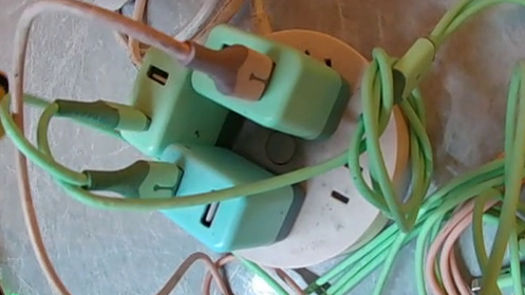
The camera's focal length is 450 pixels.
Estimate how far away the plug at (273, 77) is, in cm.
14.3
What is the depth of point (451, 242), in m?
0.163
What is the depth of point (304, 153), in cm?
17.0
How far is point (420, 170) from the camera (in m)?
0.166
